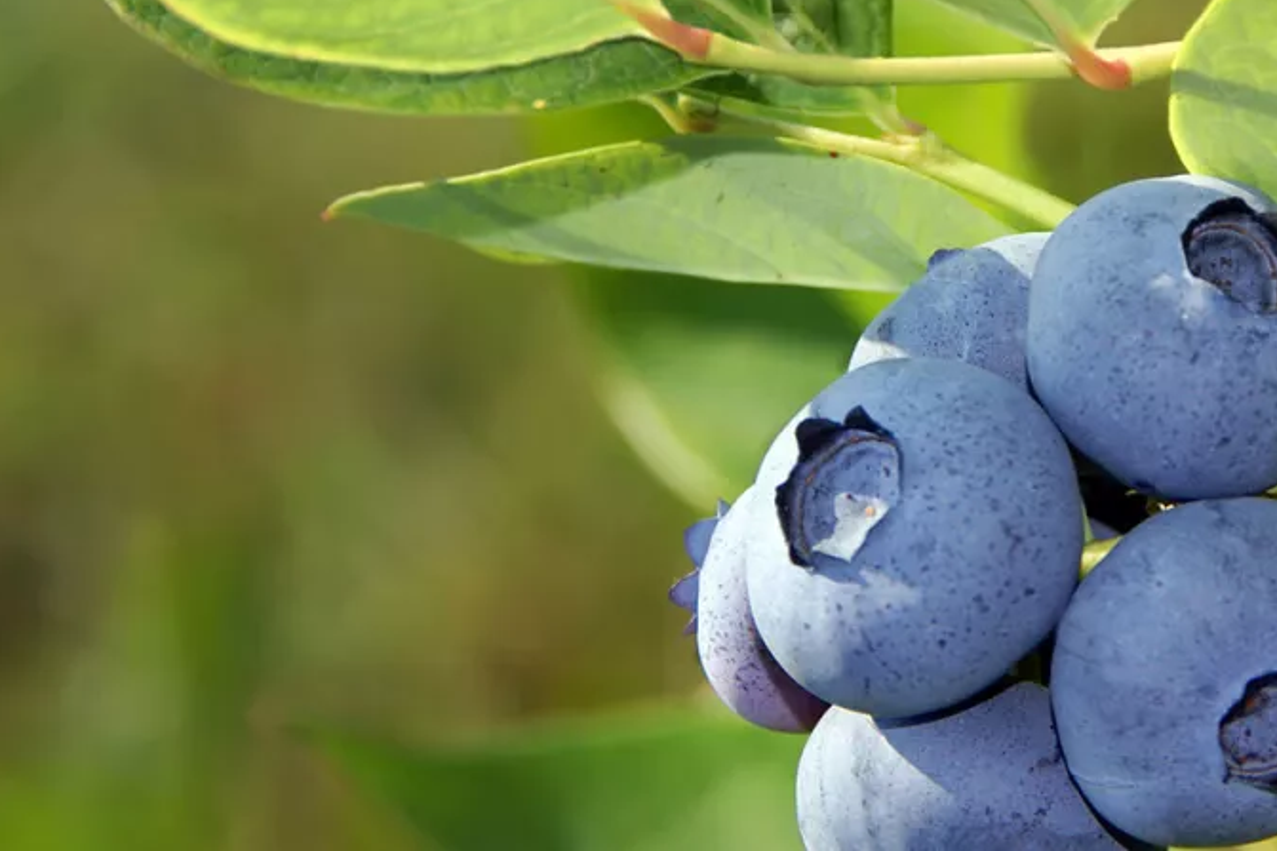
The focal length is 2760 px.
Could you tell me the width of the blueberry seen at (914,537)?
=> Around 1.5 centimeters, I'd say.
farther from camera: the blueberry seen at (914,537) or the fruit stalk seen at (903,155)?
=> Farther: the fruit stalk
I want to know how far the green stem seen at (1053,61) is from the fruit stalk seen at (903,155).
=> 1.4 centimeters
